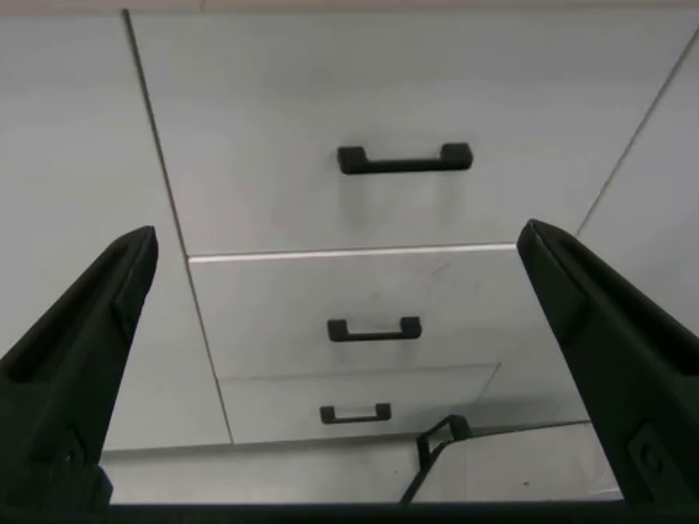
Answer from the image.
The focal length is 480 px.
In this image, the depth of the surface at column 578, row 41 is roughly 0.302 meters.
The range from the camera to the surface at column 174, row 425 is 0.615 meters.
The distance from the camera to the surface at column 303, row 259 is 0.407 meters.
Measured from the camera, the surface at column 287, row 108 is 0.301 meters away.
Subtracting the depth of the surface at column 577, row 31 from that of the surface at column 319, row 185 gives 0.055 meters.
